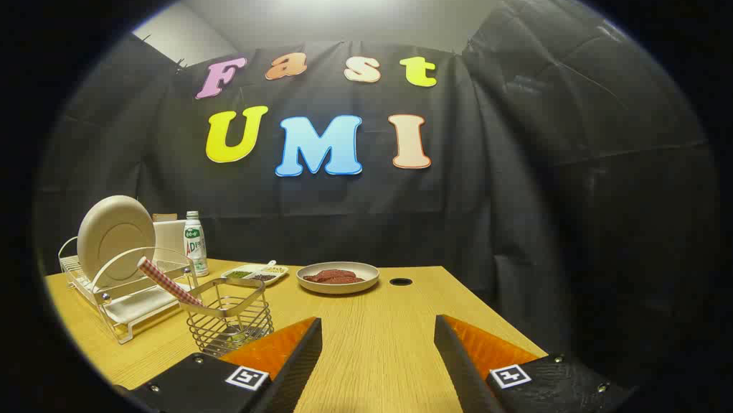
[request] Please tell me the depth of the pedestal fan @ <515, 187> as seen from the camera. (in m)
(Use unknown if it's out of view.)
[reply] unknown
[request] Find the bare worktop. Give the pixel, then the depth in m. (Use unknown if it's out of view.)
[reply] <376, 391>, 0.142 m
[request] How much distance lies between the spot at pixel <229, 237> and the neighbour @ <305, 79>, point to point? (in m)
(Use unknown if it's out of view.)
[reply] unknown
